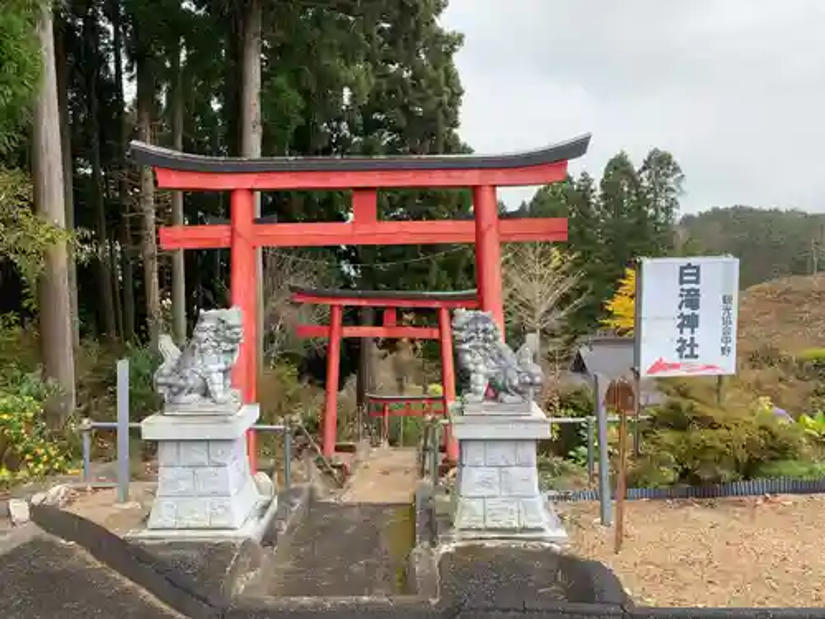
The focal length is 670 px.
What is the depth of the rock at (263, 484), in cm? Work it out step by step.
Endpoints: (259, 470), (271, 498)
Actual size ≈ 28.6 cm
Size in the image = √((271 − 259)² + (498 − 470)²) = 30 px
Depth = focal length × actual size ÷ size in the image = 670 × 28.6 ÷ 30 = 638.7 cm
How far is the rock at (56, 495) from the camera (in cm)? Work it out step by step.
Endpoints: (46, 495), (70, 495)
Actual size ≈ 21.9 cm
Size in the image = 70 − 46 = 24 px
Depth = focal length × actual size ÷ size in the image = 670 × 21.9 ÷ 24 = 611.4 cm
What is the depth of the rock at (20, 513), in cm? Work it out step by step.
Endpoints: (17, 498), (17, 525)
Actual size ≈ 22.8 cm
Size in the image = 525 − 498 = 27 px
Depth = focal length × actual size ÷ size in the image = 670 × 22.8 ÷ 27 = 565.8 cm
